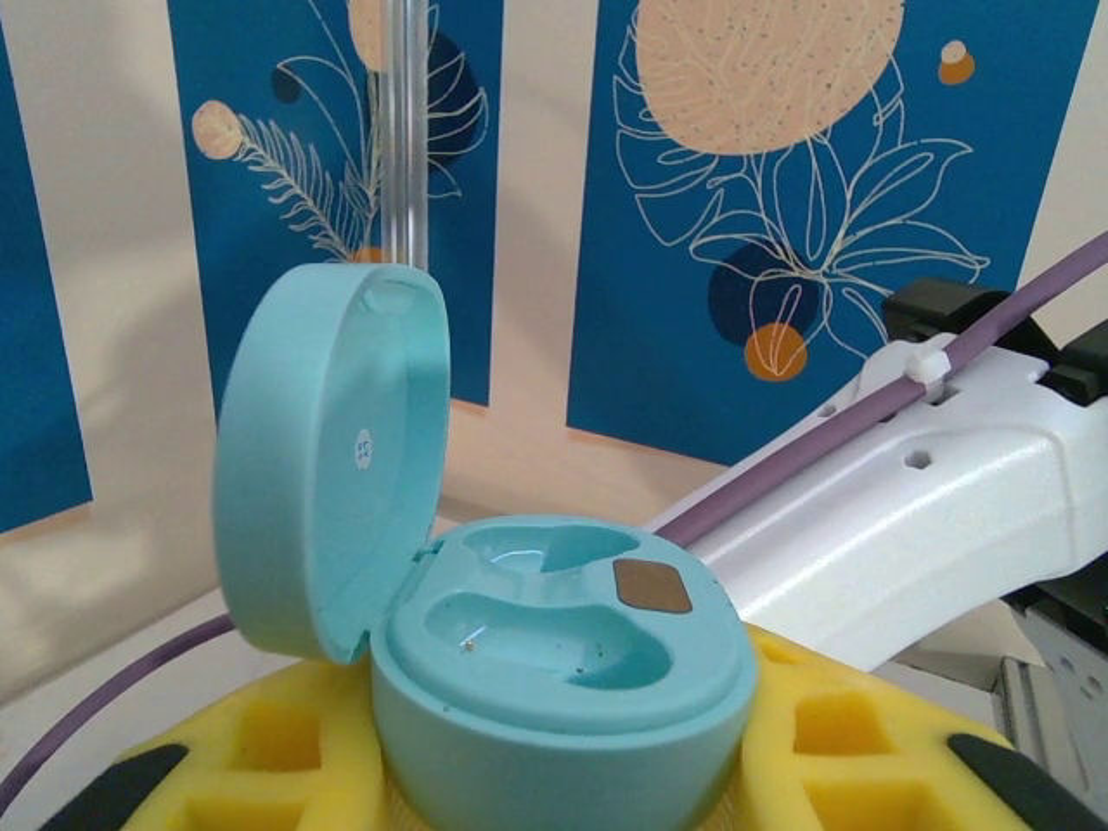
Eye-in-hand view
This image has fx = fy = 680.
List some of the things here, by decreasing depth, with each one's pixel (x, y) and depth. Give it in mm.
metal pole: [404, 80], 775 mm
blue floral poster: [279, 99], 666 mm
blue floral poster: [762, 175], 650 mm
blue floral poster: [44, 471], 542 mm

